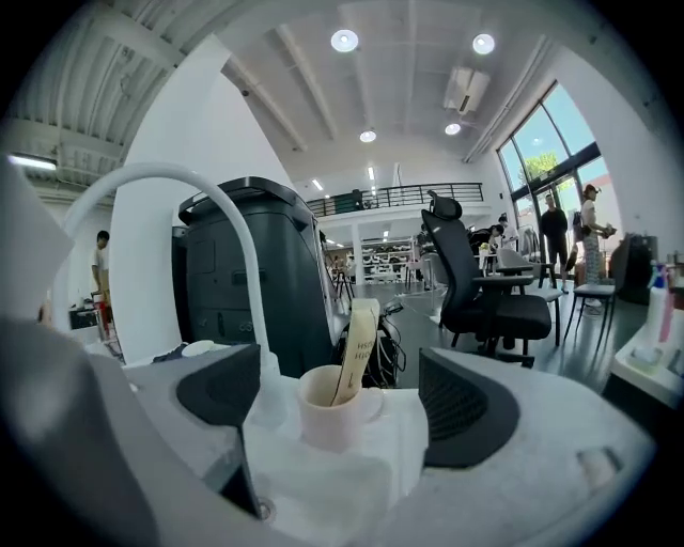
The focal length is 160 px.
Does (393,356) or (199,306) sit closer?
(199,306)

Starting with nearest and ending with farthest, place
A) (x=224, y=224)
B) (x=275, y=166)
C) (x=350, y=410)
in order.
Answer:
(x=350, y=410)
(x=224, y=224)
(x=275, y=166)

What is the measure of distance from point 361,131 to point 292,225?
5852 mm

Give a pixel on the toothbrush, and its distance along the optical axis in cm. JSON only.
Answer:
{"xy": [357, 347], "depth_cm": 15.7}

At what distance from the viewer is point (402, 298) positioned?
3.407 m

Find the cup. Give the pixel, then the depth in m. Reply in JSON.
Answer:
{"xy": [332, 418], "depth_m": 0.145}

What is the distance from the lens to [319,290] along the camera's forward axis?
2.260 feet

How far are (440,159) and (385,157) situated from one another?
1.926 meters

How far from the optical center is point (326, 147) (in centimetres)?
485.4

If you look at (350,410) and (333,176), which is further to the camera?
(333,176)

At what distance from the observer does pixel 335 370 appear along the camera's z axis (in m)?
0.209

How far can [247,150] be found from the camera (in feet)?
5.785

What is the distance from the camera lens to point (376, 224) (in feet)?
17.353

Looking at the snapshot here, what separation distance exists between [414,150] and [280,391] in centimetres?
650.5

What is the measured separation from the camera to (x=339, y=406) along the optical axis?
146 millimetres

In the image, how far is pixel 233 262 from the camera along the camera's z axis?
474 millimetres

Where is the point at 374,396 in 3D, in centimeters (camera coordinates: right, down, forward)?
(5.5, 20.2, 21.9)

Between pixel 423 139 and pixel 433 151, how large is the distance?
50.8 centimetres

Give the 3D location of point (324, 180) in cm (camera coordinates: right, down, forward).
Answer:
(-59.9, -343.9, 558.0)
